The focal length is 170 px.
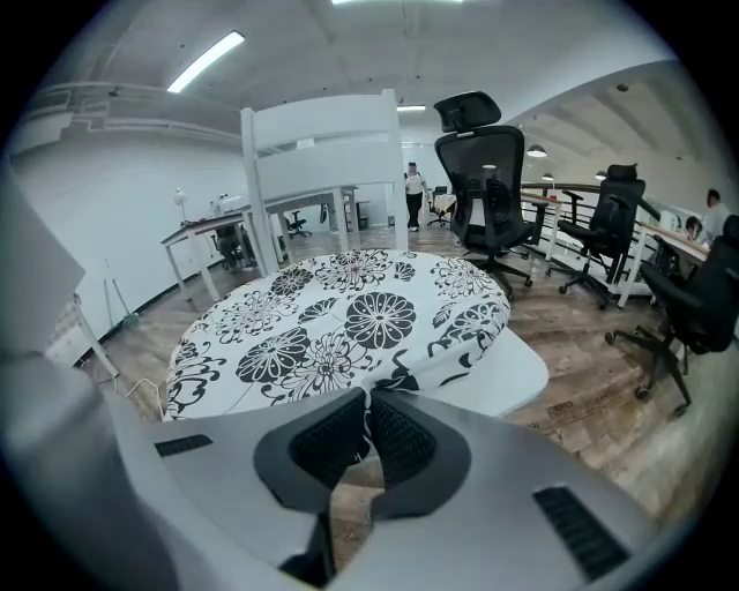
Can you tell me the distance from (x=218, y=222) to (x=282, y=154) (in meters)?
1.631

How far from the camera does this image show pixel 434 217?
438.4 centimetres

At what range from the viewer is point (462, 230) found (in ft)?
3.145

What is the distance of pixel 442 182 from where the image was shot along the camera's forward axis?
13.560ft

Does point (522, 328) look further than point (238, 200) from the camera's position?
No

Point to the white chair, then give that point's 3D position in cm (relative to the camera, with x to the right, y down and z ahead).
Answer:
(327, 156), at (-9.1, -30.6, 30.3)

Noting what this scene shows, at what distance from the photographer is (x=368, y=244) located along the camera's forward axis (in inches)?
101.35

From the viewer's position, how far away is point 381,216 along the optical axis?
189.52 inches

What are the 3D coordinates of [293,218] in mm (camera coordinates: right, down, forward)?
(-2123, -2273, 4374)

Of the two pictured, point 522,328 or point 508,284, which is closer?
point 522,328

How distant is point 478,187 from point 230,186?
4592mm

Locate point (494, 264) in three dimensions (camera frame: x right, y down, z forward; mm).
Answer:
(897, -253, 1084)

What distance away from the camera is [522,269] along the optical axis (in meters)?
1.315

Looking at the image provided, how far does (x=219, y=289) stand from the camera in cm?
167.3

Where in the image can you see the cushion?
[346, 311]

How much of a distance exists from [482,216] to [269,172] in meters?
0.992

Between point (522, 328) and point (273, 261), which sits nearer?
point (273, 261)

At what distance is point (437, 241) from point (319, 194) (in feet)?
6.452

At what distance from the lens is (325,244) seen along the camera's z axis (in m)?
3.063
